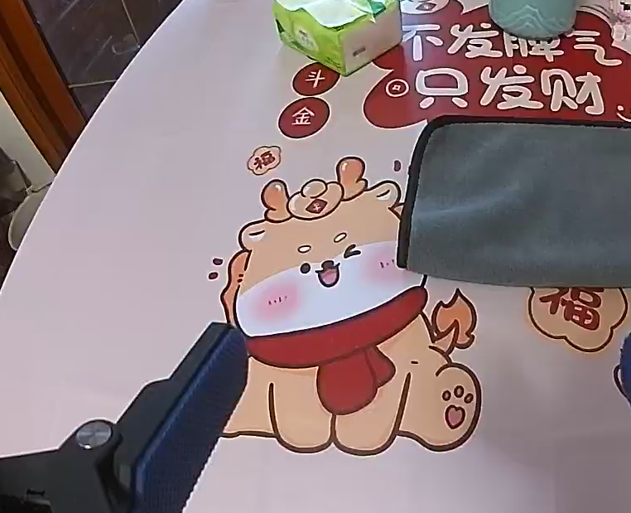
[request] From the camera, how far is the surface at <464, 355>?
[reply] 0.358 meters
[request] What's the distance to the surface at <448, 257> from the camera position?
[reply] 0.377 meters
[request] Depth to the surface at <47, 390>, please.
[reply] 0.417 meters
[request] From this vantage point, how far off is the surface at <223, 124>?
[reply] 0.560 meters
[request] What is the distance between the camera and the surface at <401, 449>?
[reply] 0.332 meters
